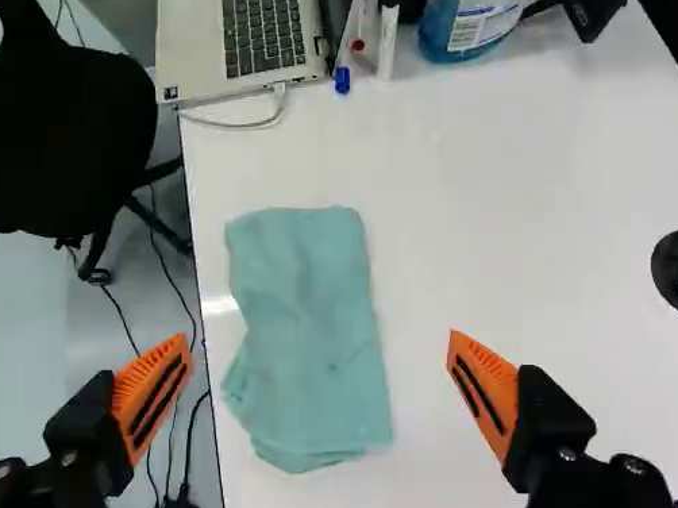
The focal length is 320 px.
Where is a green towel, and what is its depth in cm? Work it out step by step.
Pixel: (309, 349)
Opposite edges: (279, 208), (317, 467)
Span in pixels = √((317 - 279)² + (467 - 208)²) = 262 px
Physical span ≈ 24.3 cm
Distance = focal length · physical span / span in pixels = 320 · 24.3 / 262 = 29.7 cm
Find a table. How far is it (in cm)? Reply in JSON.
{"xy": [523, 174], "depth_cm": 34.4}
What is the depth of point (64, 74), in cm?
75.2
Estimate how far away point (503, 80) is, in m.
0.373
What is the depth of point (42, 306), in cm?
123.7
